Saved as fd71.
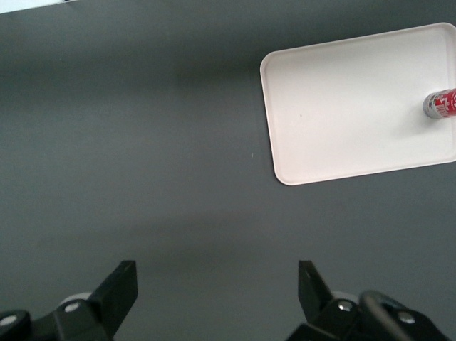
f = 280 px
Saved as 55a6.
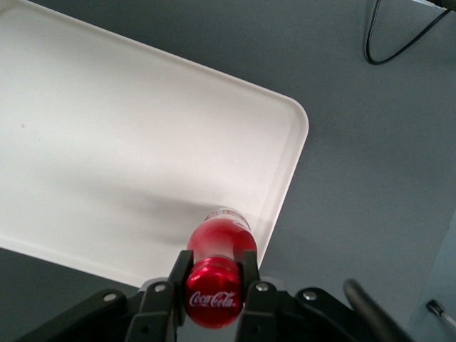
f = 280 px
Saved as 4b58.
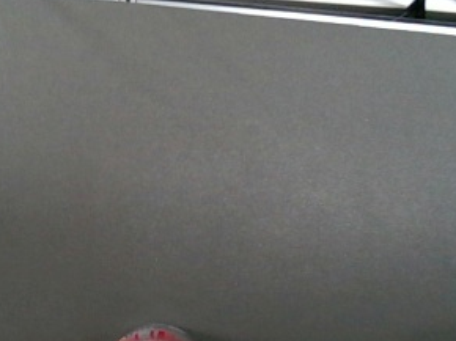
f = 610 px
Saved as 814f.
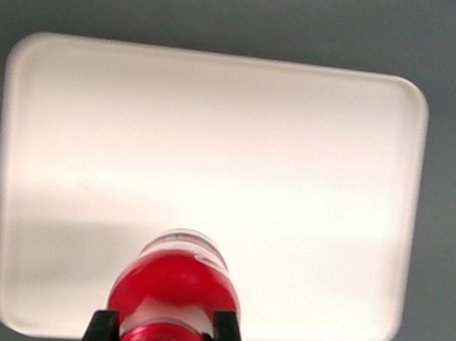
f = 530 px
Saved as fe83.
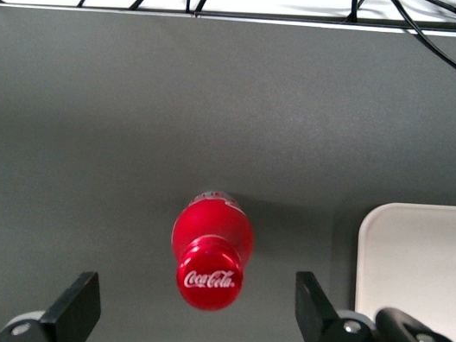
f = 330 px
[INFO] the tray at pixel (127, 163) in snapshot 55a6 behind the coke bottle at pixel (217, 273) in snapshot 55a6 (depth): 189 millimetres
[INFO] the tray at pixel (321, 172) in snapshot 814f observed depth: 500 millimetres
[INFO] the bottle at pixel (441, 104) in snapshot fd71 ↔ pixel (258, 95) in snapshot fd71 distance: 329 millimetres
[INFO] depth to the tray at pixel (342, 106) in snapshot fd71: 537 millimetres
